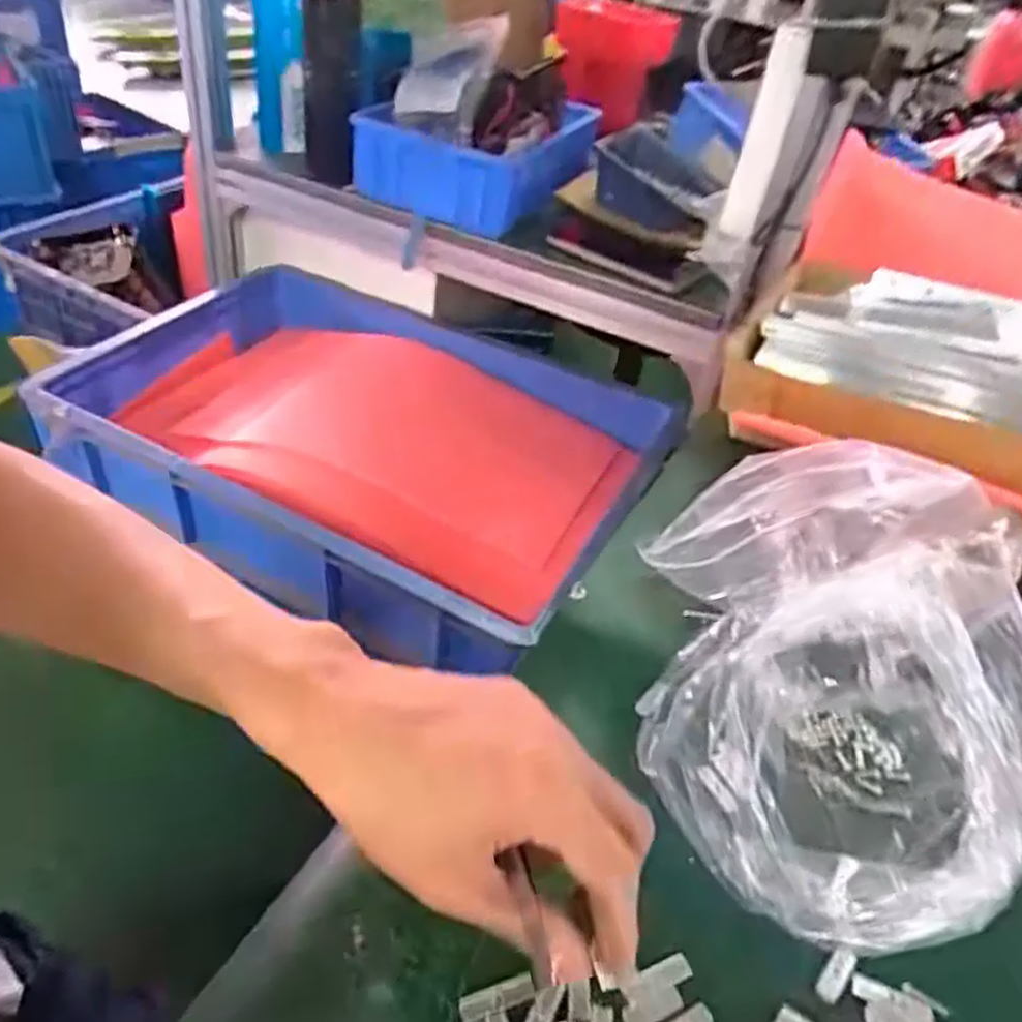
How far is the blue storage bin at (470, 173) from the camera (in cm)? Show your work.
Opposite edges: (352, 166), (589, 165)
Physical size ≈ 29.1 cm
Apparent size = √((589 - 352)² + (166 - 165)²) = 237 px
Focal length ≈ 790 px
Depth = focal length × physical size / apparent size = 790 × 29.1 / 237 = 97.0 cm
